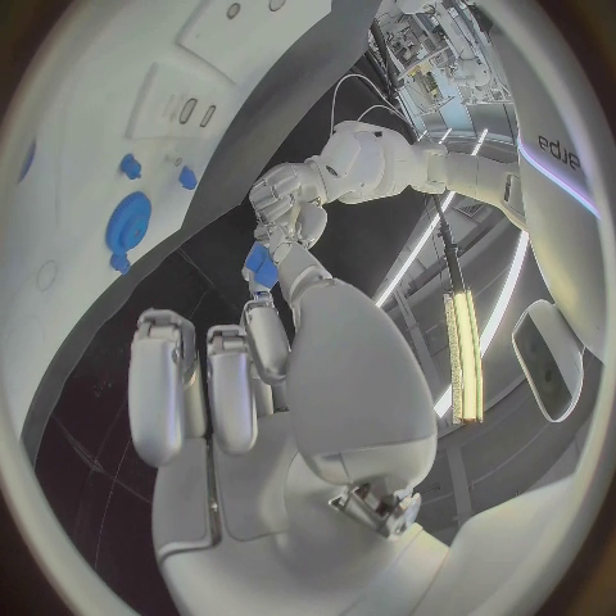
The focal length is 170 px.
The camera is separated from the point at (354, 227) by 108.4 cm.
Of the point at (410, 276) and the point at (155, 297), the more distant from the viewpoint is the point at (410, 276).
From where the picture was taken, the point at (245, 134) is about 25.5 cm away.
